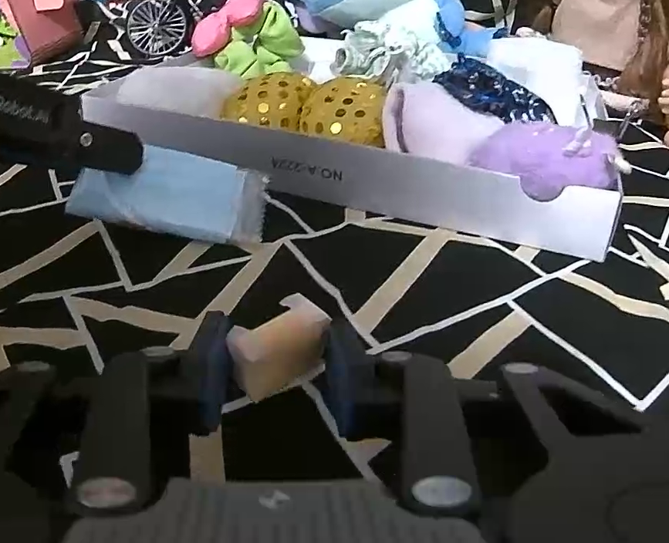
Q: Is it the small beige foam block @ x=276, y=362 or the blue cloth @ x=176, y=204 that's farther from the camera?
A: the blue cloth
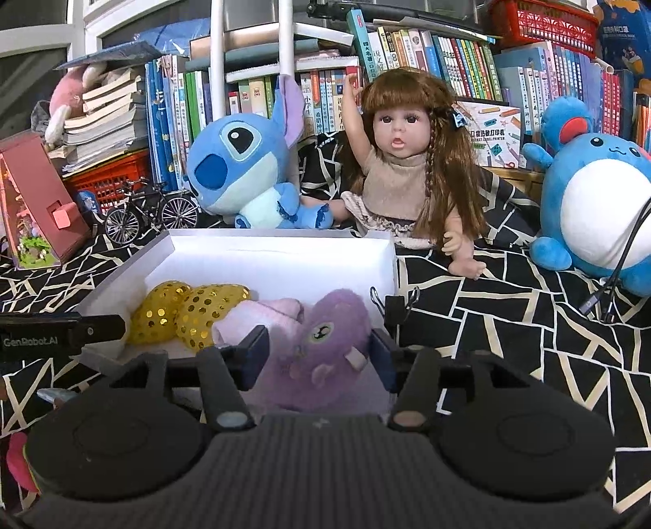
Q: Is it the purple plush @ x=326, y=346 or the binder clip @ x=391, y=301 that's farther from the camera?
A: the binder clip
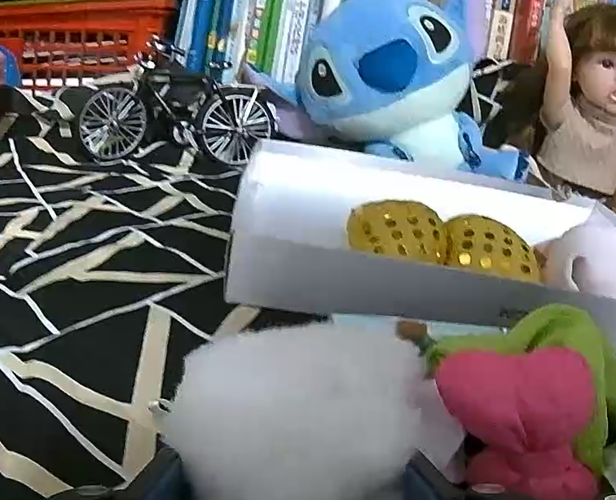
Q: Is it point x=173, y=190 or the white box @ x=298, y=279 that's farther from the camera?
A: point x=173, y=190
